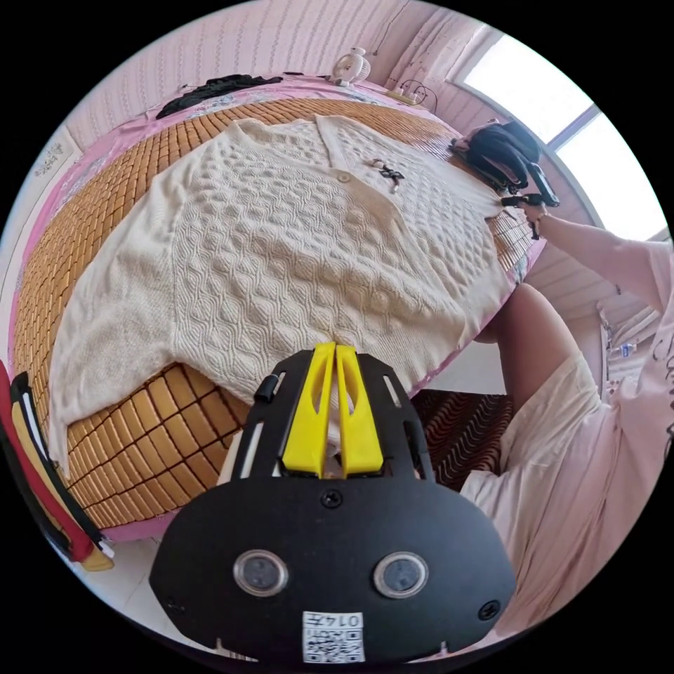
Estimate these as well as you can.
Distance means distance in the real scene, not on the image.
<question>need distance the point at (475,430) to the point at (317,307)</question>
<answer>~0.363 metres</answer>
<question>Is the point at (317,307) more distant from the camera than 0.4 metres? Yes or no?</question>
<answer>no</answer>
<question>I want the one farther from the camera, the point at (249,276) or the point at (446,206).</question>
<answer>the point at (446,206)</answer>
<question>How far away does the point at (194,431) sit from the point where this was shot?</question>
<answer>~0.158 metres</answer>
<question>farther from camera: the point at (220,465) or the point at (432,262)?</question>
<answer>the point at (432,262)</answer>
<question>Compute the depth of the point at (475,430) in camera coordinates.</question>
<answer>~0.302 metres</answer>
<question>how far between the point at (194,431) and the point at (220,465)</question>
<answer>~0.044 metres</answer>
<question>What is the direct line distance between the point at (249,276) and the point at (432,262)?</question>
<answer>~0.233 metres</answer>
